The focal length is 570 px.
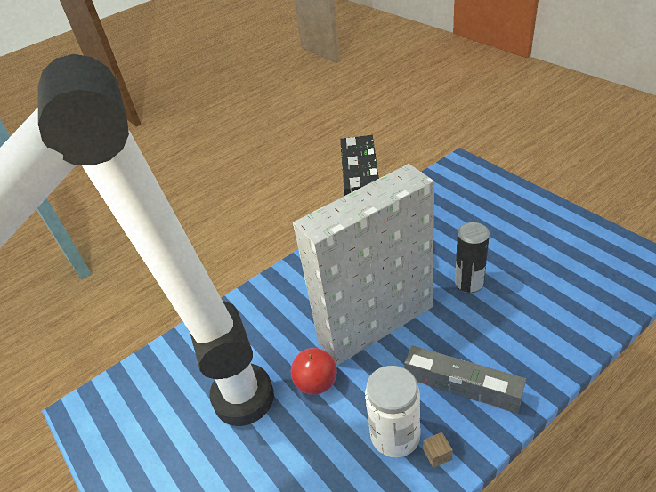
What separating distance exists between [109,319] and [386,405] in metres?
1.733

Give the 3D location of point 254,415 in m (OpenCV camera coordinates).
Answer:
(-0.117, 0.268, 0.889)

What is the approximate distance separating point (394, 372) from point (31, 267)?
221.3 centimetres

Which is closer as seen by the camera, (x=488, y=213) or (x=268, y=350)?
(x=268, y=350)

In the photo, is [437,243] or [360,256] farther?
[437,243]

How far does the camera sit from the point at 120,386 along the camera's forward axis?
98.5 cm

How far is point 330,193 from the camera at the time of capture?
2618mm

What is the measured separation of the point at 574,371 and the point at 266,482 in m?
0.512

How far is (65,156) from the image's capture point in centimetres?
52.9

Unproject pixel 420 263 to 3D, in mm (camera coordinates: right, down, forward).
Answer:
(152, 29, 933)

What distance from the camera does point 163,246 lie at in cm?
65.0

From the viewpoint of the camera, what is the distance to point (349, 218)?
797mm

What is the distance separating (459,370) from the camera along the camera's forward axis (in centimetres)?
87.7

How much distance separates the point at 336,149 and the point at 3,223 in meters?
2.427

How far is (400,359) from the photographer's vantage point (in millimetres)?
958

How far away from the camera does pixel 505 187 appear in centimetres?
125.2

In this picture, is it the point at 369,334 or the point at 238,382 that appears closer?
the point at 238,382
